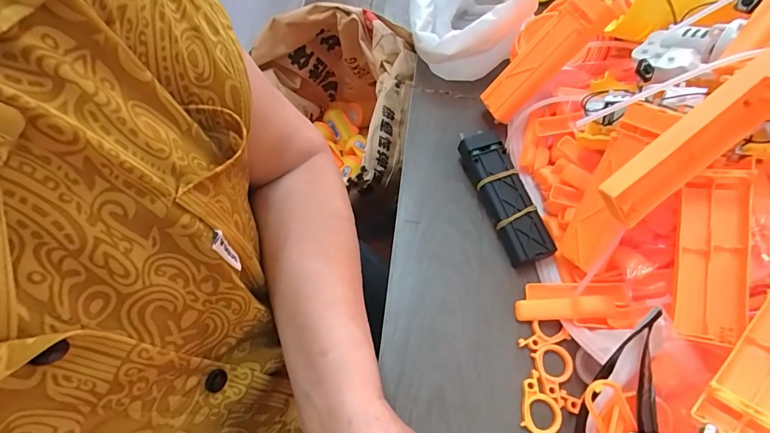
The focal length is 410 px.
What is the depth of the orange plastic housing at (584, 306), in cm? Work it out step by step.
Opposite edges: (514, 305), (654, 305)
Physical size ~ 9.4 cm
Size in the image = 654 - 514 = 140 px
Depth = focal length * physical size / size in the image = 410 * 9.4 / 140 = 27.5 cm
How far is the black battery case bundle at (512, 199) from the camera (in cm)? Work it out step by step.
Opposite edges: (471, 134), (536, 260)
Physical size ~ 11.1 cm
Size in the image = sqrt((536 - 471)**2 + (260 - 134)**2) = 142 px
Depth = focal length * physical size / size in the image = 410 * 11.1 / 142 = 32.0 cm
